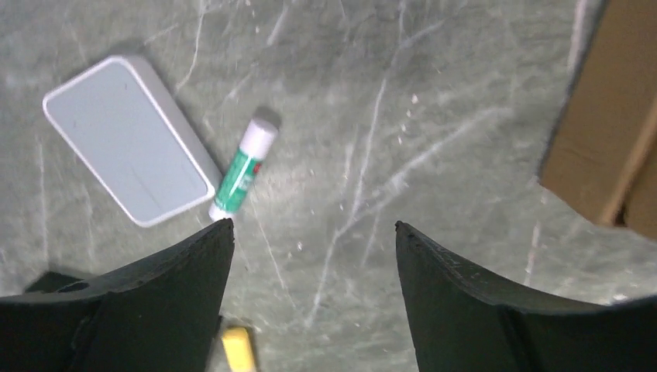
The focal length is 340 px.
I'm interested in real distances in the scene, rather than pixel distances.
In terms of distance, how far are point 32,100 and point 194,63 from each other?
0.119 m

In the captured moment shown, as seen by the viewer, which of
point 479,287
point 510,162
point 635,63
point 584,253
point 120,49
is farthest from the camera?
point 584,253

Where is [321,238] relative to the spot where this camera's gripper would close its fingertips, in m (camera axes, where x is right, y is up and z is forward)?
(0.001, -0.023, 0.124)

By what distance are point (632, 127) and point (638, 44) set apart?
0.044 metres

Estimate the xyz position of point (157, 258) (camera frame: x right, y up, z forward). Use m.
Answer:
(-0.050, -0.021, 0.098)

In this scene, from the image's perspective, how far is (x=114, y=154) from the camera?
22.2cm

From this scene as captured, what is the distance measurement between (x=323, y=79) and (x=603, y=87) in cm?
17.0

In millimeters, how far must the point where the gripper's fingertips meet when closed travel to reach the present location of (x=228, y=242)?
37

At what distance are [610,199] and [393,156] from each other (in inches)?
5.13

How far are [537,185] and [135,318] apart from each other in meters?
0.269

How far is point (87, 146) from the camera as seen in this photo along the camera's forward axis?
21.9 cm

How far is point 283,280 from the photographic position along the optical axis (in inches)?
11.51

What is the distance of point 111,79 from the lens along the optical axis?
20.1 cm

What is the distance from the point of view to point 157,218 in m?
0.242

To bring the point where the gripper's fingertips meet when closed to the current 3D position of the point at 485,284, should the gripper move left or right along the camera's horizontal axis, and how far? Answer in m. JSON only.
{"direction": "right", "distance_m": 0.044}

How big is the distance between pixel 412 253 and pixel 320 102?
14.1 cm

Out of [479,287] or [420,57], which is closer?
[479,287]

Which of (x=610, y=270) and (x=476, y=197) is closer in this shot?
(x=476, y=197)

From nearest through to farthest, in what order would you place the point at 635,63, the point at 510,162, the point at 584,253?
the point at 635,63 → the point at 510,162 → the point at 584,253

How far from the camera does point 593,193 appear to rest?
8.02 inches

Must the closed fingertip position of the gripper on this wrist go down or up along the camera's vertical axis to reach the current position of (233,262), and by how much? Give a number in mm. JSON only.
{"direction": "down", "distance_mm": 46}

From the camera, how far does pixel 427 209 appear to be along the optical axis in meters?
0.261

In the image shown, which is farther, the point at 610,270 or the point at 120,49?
the point at 610,270

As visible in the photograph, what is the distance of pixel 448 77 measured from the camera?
219mm

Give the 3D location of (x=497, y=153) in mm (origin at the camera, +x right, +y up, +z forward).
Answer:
(123, 25, 240)

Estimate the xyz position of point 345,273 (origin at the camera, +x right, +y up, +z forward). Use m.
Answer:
(0.016, -0.073, 0.287)

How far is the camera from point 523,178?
24.8 cm
